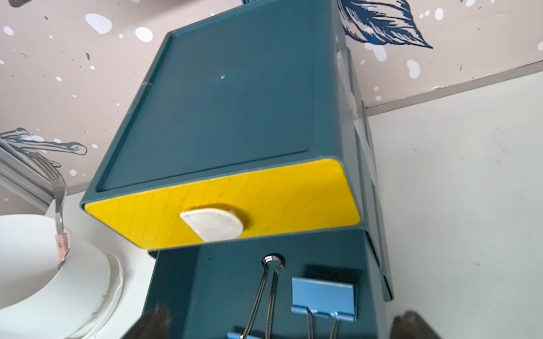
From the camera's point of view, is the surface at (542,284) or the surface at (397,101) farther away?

The surface at (397,101)

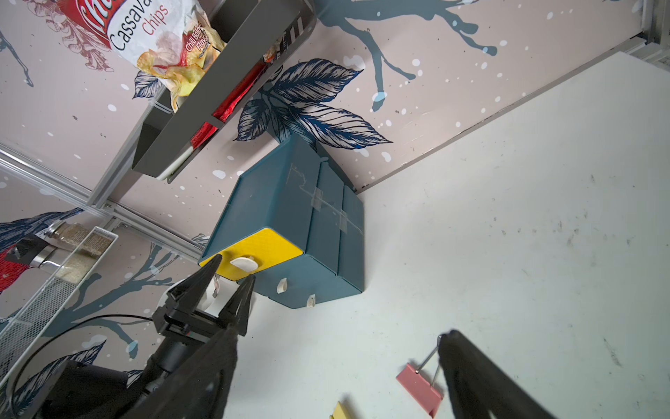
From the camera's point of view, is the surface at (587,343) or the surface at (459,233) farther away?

The surface at (459,233)

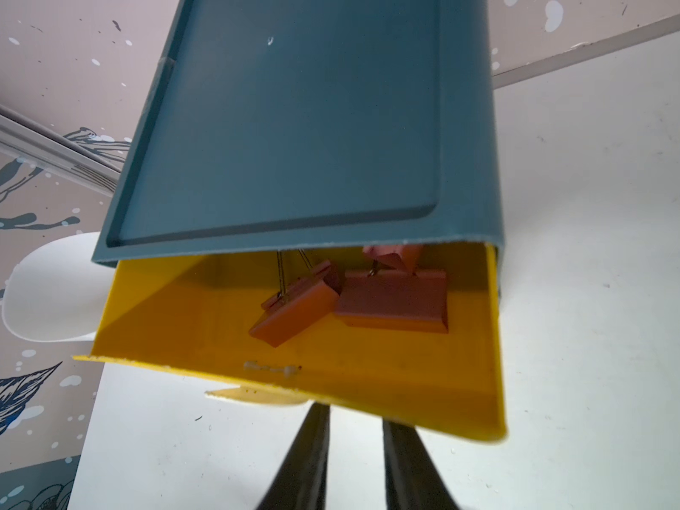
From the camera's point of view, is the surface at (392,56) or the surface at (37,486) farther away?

The surface at (37,486)

